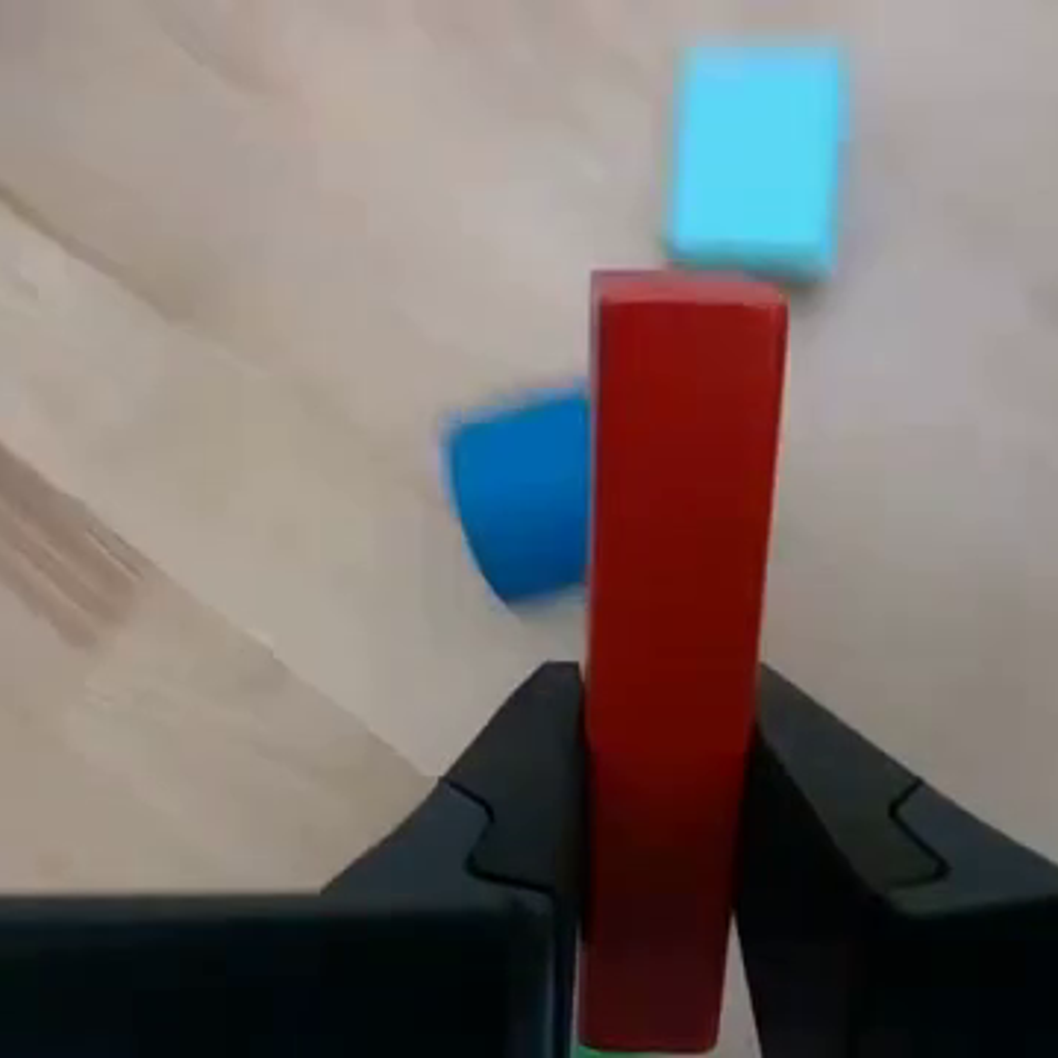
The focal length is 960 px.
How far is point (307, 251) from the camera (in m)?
0.200
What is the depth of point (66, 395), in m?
0.212
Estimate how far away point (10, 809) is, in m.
0.218
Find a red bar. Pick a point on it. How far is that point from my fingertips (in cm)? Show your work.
Where the fingertips would meet: at (657, 699), depth ~ 10.9 cm
Red bar: at (689, 327), depth ~ 7.0 cm
Ahead = object depth - fingertip depth = 7.0 - 10.9 = -3.9 cm
Right of the fingertips ~ -0.1 cm
Down from the fingertips ~ -3.4 cm
Straight-line distance = sqrt(ahead**2 + right**2 + down**2) = sqrt((-3.9)**2 + (-0.1)**2 + (-3.4)**2) = 5.2 cm
